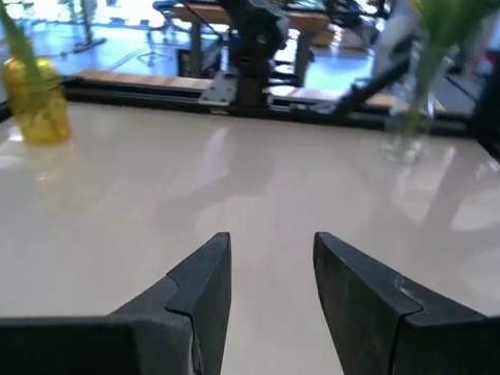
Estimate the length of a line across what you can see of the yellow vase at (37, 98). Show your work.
Physical size ≈ 6.4 cm
Edges: (11, 107), (61, 91)
Size in the image = √((61 − 11)² + (107 − 91)²) = 52 px
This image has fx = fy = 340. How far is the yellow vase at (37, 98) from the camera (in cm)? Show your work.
Distance = focal length × physical size / size in the image = 340 × 6.4 / 52 = 41.8 cm
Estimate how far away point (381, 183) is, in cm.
40.2
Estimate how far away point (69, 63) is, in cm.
334.2
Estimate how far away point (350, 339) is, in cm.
7.9
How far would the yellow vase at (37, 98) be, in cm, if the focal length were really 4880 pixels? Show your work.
Distance = focal length × physical size / size in the image = 4880 × 6.4 / 52 = 600.6 cm
